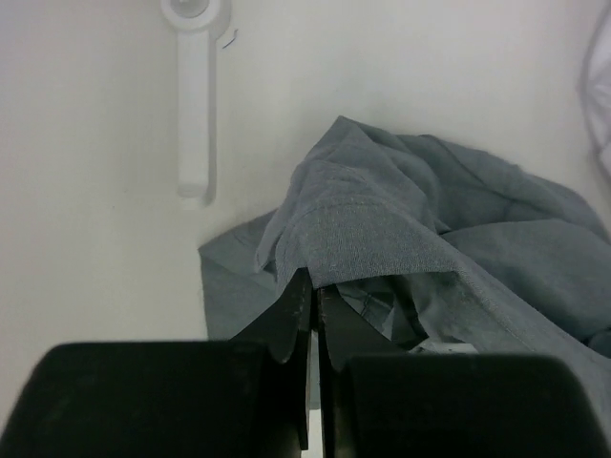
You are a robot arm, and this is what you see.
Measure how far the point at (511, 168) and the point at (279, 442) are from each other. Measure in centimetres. 32.7 centimetres
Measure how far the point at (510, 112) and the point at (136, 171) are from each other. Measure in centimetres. 35.7 centimetres
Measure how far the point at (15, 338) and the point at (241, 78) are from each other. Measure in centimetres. 35.5 centimetres
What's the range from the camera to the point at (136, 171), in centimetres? 36.6 centimetres
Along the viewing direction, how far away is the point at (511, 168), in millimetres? 320 millimetres
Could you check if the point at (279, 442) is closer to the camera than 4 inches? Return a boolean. true
